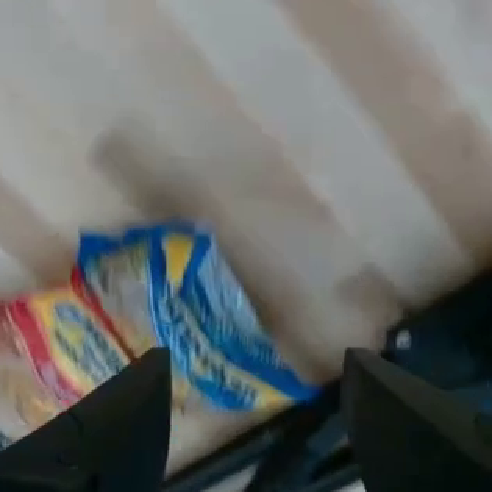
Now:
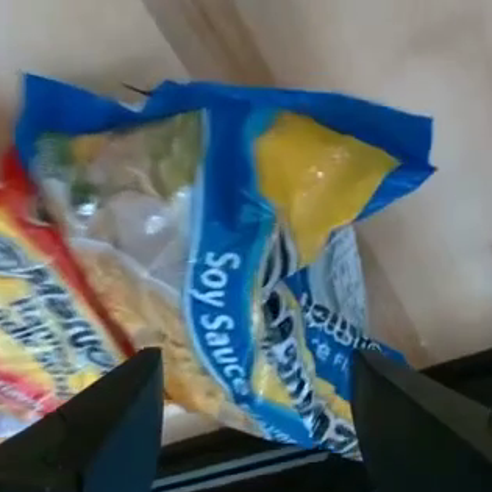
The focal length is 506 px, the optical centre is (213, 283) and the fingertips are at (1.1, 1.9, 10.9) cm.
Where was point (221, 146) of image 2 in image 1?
[154, 248]
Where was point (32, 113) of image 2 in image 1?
[83, 248]
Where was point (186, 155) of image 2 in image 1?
[143, 255]
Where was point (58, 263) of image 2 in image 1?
[99, 317]
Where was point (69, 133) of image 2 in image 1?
[98, 254]
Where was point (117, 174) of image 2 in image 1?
[118, 267]
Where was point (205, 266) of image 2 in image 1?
[157, 304]
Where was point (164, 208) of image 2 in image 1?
[137, 279]
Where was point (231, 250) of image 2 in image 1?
[164, 294]
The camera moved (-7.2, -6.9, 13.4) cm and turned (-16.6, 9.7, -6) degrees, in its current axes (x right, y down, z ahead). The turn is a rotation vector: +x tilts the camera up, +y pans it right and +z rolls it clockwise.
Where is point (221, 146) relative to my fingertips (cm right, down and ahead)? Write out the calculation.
Same point in image 1: (154, 248)
Lens distortion: small
Corrected for the turn = (154, 248) rotated by (16.6, -9.7, 6) degrees = (70, 77)
Disparity in x = 70 - 221 = -151 px
Pixels from centre = 70 - 213 = -143 px
Depth = (focal length * move right - pixels from centre * move ahead) / disparity = (506 * (-7.2) - (-143) * 13.4) / (-151) = (-3643.2 - (-1916.2)) / (-151) = -1727 / (-151) = 11.4 cm
Right of the camera = (x - centre x) * depth / focal length = (221 - 213) * 11.4 / 506 = 0.2 cm
Down from the camera = (y - centre y) * depth / focal length = (146 - 283) * 11.4 / 506 = -3.1 cm
Offset = (right, down, depth) - fingertips = (0.2, -3.1, 11.4) - (1.1, 1.9, 10.9) = (-0.9, -5.0, 0.5) cm
Would closing now pinch that exact spot? no
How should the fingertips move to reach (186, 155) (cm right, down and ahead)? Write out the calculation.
Same point in image 1: (143, 255)
Lens distortion: small
Corrected for the turn = (143, 255) rotated by (16.6, -9.7, 6) degrees = (57, 84)
Disparity in x = 57 - 186 = -129 px
Pixels from centre = 57 - 213 = -156 px
Depth = (focal length * move right - pixels from centre * move ahead) / disparity = (506 * (-7.2) - (-156) * 13.4) / (-129) = (-3643.2 - (-2090.4)) / (-129) = -1552.8 / (-129) = 12.0 cm
Right of the camera = (x - centre x) * depth / focal length = (186 - 213) * 12.0 / 506 = -0.6 cm
Down from the camera = (y - centre y) * depth / focal length = (155 - 283) * 12.0 / 506 = -3.0 cm
Offset = (right, down, depth) - fingertips = (-0.6, -3.0, 12.0) - (1.1, 1.9, 10.9) = (-1.7, -4.9, 1.1) cm
Would closing now pinch that exact spot? no
